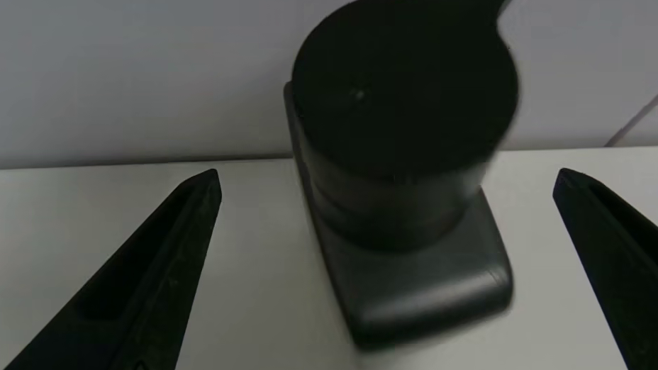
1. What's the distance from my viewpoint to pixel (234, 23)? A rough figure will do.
16 centimetres.
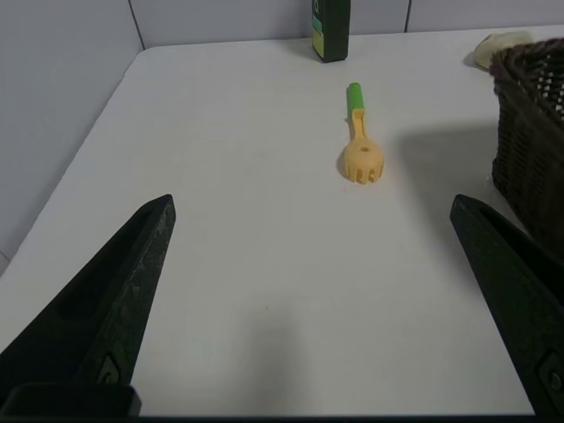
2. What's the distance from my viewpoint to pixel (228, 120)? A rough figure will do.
44 centimetres.
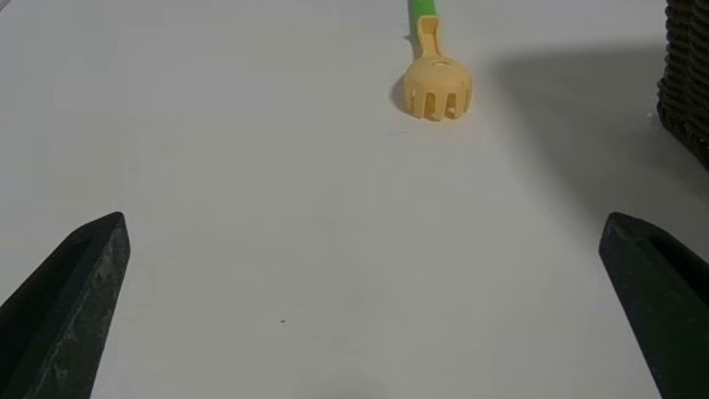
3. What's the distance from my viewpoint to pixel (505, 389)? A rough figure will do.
23 centimetres.
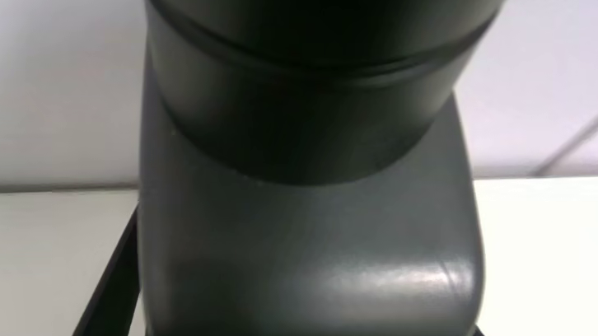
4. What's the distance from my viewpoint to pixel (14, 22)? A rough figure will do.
15 centimetres.
